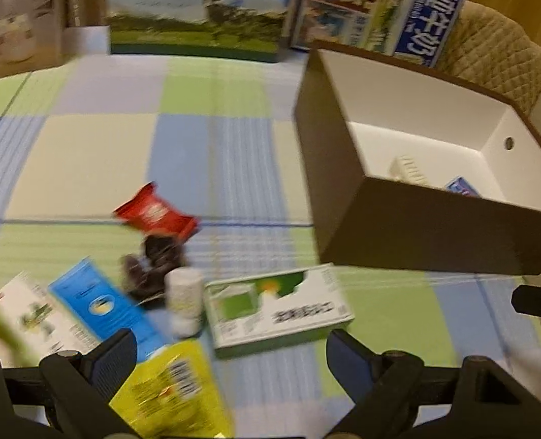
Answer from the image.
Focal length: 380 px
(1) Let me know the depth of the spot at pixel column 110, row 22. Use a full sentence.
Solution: The camera depth at the spot at pixel column 110, row 22 is 0.480 metres.
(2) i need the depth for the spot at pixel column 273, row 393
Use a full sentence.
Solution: The depth of the spot at pixel column 273, row 393 is 0.271 metres.
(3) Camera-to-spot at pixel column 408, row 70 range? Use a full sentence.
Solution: In camera coordinates, the spot at pixel column 408, row 70 has a depth of 0.455 metres.
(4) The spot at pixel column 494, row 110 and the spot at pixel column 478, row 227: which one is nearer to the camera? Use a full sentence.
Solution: Out of the spot at pixel column 494, row 110 and the spot at pixel column 478, row 227, closest to the camera is the spot at pixel column 478, row 227.
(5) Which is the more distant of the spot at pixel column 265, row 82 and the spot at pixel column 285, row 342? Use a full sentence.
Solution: Given the spot at pixel column 265, row 82 and the spot at pixel column 285, row 342, the farther one from the lens is the spot at pixel column 265, row 82.
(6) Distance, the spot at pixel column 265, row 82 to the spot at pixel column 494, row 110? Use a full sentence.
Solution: The distance separating the spot at pixel column 265, row 82 and the spot at pixel column 494, row 110 is roughly 0.361 metres.
